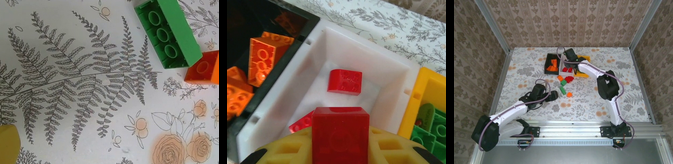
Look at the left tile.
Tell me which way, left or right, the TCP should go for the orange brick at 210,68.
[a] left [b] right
b
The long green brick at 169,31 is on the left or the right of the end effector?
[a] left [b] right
b
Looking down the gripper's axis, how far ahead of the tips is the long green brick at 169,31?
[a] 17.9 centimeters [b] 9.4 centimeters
b
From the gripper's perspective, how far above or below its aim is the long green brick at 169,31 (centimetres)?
Up by 1.6 centimeters.
